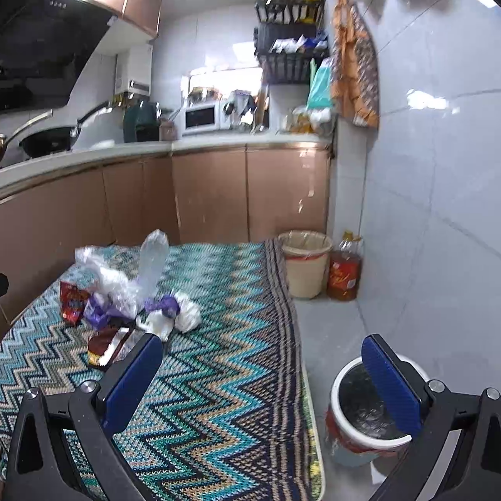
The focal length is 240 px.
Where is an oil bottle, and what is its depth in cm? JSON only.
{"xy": [346, 259], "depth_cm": 107.4}
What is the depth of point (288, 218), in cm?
132.3
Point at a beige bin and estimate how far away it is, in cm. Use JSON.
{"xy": [310, 279], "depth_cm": 112.1}
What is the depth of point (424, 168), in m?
0.482
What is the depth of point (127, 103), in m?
1.244
